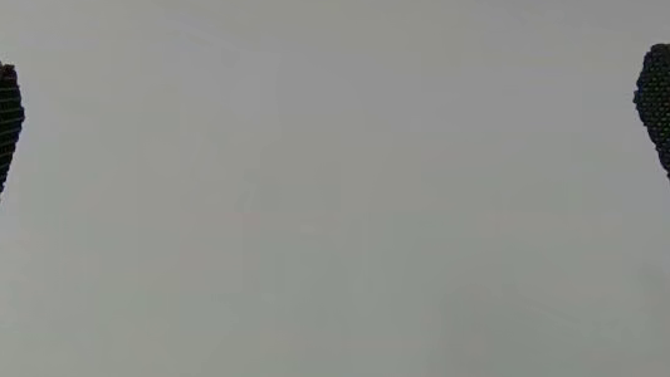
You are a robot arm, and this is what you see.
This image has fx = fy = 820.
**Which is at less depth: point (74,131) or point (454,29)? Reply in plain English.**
In the comparison between point (74,131) and point (454,29), the closer to the camera is point (74,131).

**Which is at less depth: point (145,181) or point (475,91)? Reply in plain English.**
In the comparison between point (145,181) and point (475,91), the closer to the camera is point (145,181).

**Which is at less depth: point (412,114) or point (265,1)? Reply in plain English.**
In the comparison between point (412,114) and point (265,1), the closer to the camera is point (412,114).

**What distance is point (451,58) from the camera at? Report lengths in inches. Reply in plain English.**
Point (451,58) sits 14.8 in from the camera.

